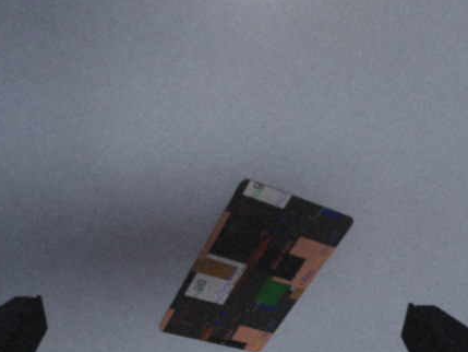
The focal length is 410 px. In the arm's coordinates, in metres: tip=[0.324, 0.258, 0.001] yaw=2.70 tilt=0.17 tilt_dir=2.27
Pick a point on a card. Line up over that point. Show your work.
Card: at (254, 267)
Going straight down, the gripper lands at: (202, 198)
Offset right in the picture: about 0.022 m
Offset up in the picture: about -0.036 m
Picture right, in the arm's axes = (cos(yaw), sin(yaw)) = (cos(2.70), sin(2.70)) = (-0.904, 0.427)
Picture up, in the arm's axes = (-sin(yaw), cos(yaw)) = (-0.427, -0.904)
Move = offset right * picture right + offset up * picture up = 0.022 * (-0.904, 0.427) + (-0.036) * (-0.427, -0.904) = (-0.005, 0.042) m
Target = tip + move = (0.324, 0.258) + (-0.005, 0.042) = (0.319, 0.300) m
Distance to move = sqrt((-0.005)^2 + 0.042^2) = 0.042 m
Lined up before the move (within 0.02 m)? 0.042 >= 0.02, so no
